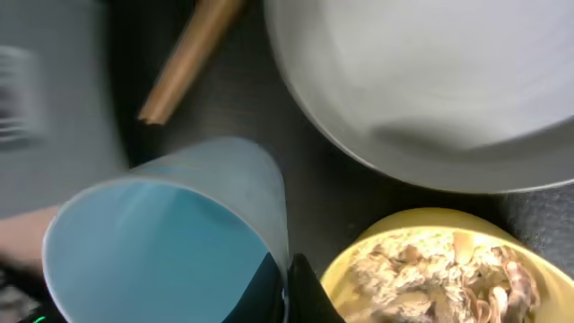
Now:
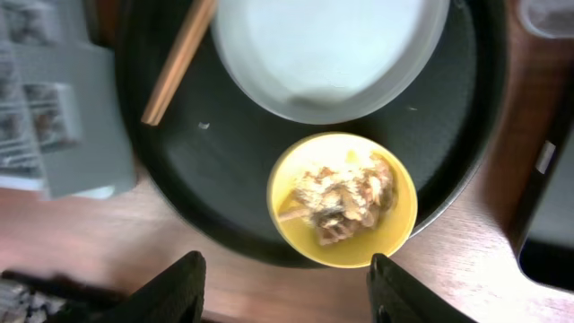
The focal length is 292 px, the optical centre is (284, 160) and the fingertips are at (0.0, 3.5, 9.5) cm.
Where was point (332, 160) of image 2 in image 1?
[425, 238]
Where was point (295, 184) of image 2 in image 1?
[355, 259]
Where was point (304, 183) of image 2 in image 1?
[371, 263]
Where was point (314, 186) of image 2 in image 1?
[387, 272]
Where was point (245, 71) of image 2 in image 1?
[305, 67]
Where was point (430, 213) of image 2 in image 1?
out of view
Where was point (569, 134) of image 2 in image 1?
out of view
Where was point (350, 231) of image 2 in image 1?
out of view
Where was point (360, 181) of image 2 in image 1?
[470, 285]
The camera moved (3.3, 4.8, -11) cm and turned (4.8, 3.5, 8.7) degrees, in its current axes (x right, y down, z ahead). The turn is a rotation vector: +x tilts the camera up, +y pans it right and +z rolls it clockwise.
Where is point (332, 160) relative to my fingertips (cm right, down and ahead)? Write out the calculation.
Match in image 1: (425, 238)
Lens distortion: small
Without the rotation = (425, 238) rotated by (-4.8, -3.5, -8.7) degrees = (418, 241)
Parallax in x = 418 - 332 = 86 px
Pixels from centre = 418 - 284 = 134 px
Depth = (focal length * move right - pixels from centre * move ahead) / parallax = (292 * 3.3 - 134 * (-11)) / 86 = (963.6 - (-1474)) / 86 = 2437.6 / 86 = 28.3 cm
Right of the camera = (x - centre x) * depth / focal length = (332 - 284) * 28.3 / 292 = 4.7 cm
Down from the camera = (y - centre y) * depth / focal length = (160 - 160) * 28.3 / 292 = 0.0 cm
From the fingertips = (right, down, depth) - fingertips = (4.7, 0.0, 28.3) - (0.0, 3.5, 9.5) = (4.7, -3.5, 18.8) cm
Between the fingers? no
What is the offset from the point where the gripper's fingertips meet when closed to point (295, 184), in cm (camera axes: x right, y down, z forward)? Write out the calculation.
Match in image 1: (355, 259)
Lens distortion: small
Without the rotation = (355, 259) rotated by (-4.8, -3.5, -8.7) degrees = (354, 274)
Parallax in y = 274 - 184 = 90 px
Pixels from centre = 274 - 160 = 114 px
Depth = (focal length * move down - pixels from centre * move ahead) / parallax = (292 * 4.8 - 114 * (-11)) / 90 = (1401.6 - (-1254)) / 90 = 2655.6 / 90 = 29.5 cm
Right of the camera = (x - centre x) * depth / focal length = (295 - 284) * 29.5 / 292 = 1.1 cm
Down from the camera = (y - centre y) * depth / focal length = (184 - 160) * 29.5 / 292 = 2.4 cm
From the fingertips = (right, down, depth) - fingertips = (1.1, 2.4, 29.5) - (0.0, 3.5, 9.5) = (1.1, -1.1, 20.0) cm
Between the fingers? no
